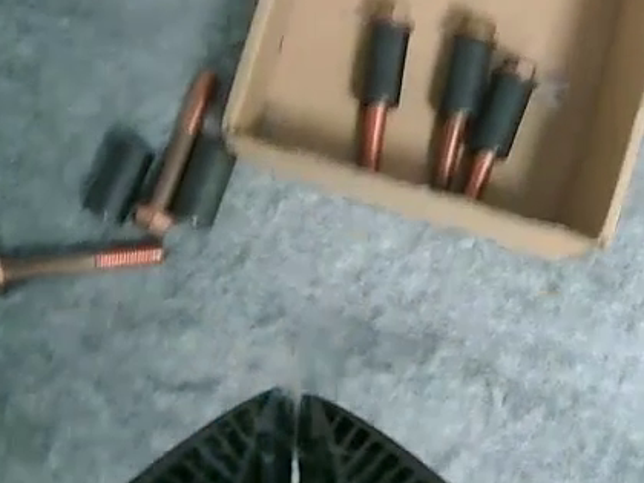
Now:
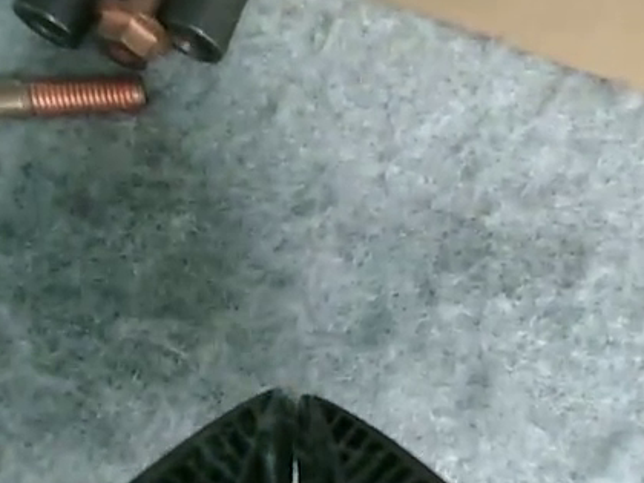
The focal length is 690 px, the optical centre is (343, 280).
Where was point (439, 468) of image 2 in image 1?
hidden
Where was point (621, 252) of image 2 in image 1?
[460, 338]
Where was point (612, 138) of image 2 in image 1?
[456, 266]
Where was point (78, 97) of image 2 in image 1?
[125, 260]
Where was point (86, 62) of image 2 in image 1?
[127, 233]
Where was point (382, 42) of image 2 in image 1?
[311, 209]
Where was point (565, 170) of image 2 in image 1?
[426, 288]
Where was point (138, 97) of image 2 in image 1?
[161, 253]
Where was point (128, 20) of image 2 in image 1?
[153, 218]
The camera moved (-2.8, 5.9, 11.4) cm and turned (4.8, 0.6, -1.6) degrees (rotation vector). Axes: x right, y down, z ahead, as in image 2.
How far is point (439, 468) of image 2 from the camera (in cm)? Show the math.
Match in image 1: hidden, so can't triangulate
Depth by eye ≈ 16.9 cm
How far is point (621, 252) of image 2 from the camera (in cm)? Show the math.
Match in image 1: (460, 338)
Lens distortion: small
Corrected for the turn = (460, 338) rotated by (-4.8, -0.6, 1.6) degrees = (451, 400)
Shift in x = 451 − 621 = -170 px
Pixels from centre = 451 − 343 = 108 px
Depth = (focal length × move right − pixels from centre × move ahead) ÷ shift = (690 × (-2.8) − 108 × 11.4) ÷ (-170) = (-1932 − 1231.2) ÷ (-170) = -3163.2 ÷ (-170) = 18.6 cm
